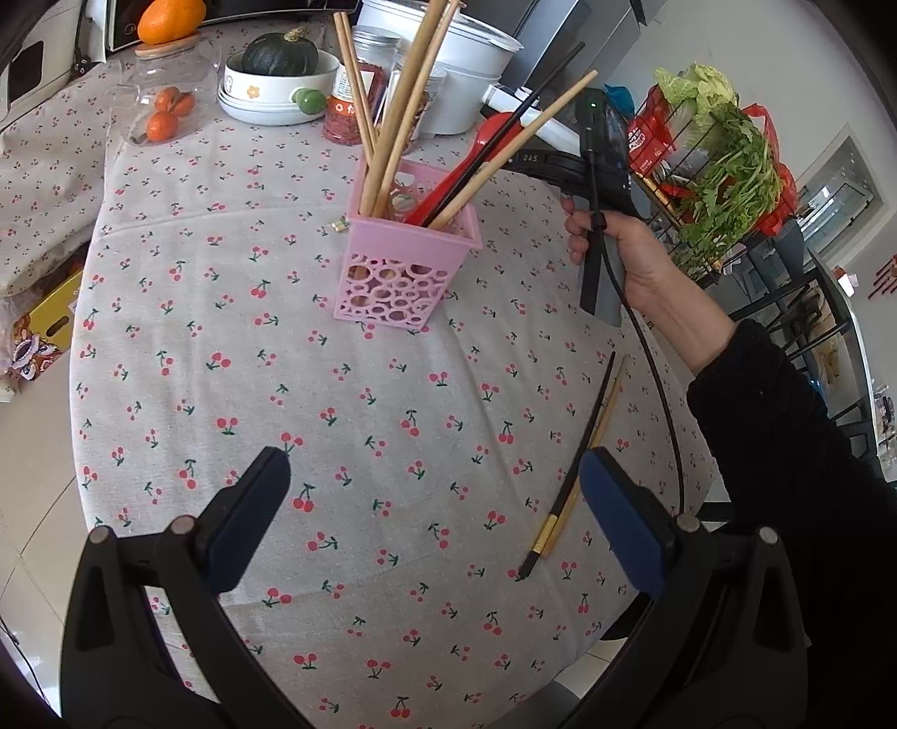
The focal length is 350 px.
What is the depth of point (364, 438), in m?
0.213
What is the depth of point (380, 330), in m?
0.255
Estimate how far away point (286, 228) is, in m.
0.266
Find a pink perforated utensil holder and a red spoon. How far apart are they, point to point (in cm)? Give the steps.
Pink perforated utensil holder: at (397, 272), depth ≈ 20.6 cm
Red spoon: at (490, 127), depth ≈ 19.1 cm
Difference across the image ≈ 11.6 cm
Depth difference = 20.6 - 19.1 = 1.5 cm
Total distance = √(difference across the image² + depth difference²) = √(11.6² + 1.5²) = 11.7 cm
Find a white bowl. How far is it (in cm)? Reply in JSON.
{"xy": [244, 87], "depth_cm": 25.5}
